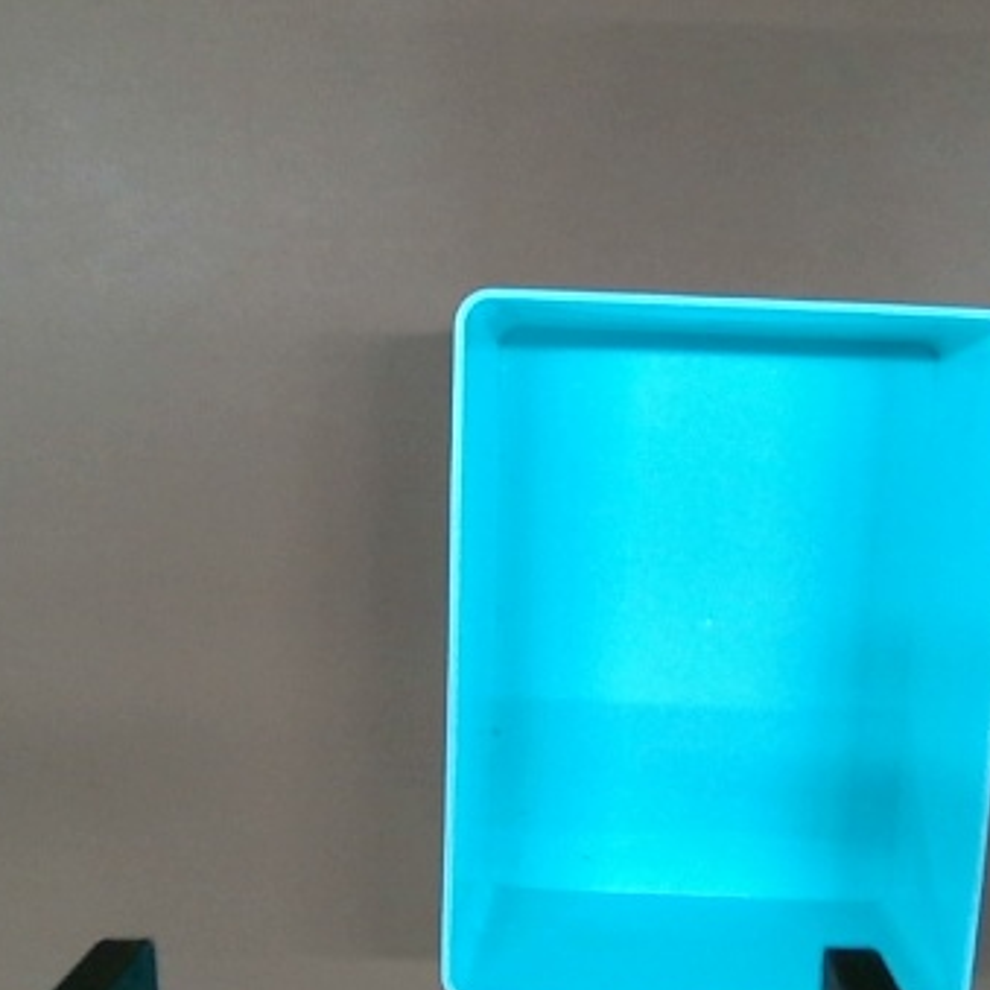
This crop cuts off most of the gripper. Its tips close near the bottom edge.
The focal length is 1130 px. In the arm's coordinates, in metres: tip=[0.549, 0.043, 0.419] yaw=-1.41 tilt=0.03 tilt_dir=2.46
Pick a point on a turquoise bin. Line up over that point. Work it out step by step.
Turquoise bin: pixel (737, 512)
Going straight down, the gripper lands at: (565, 564)
Offset right in the image: about 0.087 m
Offset up in the image: about 0.025 m
Image right, in the arm's axes = (cos(yaw), sin(yaw)) = (cos(-1.41), sin(-1.41)) = (0.160, -0.987)
Image up, in the arm's axes = (-sin(yaw), cos(yaw)) = (0.987, 0.160)
Move = offset right * image right + offset up * image up = 0.087 * (0.160, -0.987) + 0.025 * (0.987, 0.160) = (0.039, -0.082) m
Goal = tip + move = (0.549, 0.043) + (0.039, -0.082) = (0.588, -0.039) m
Length of the move = sqrt(0.039^2 + (-0.082)^2) = 0.091 m
Lined up already (within 0.02 m)? 0.091 >= 0.02, so no
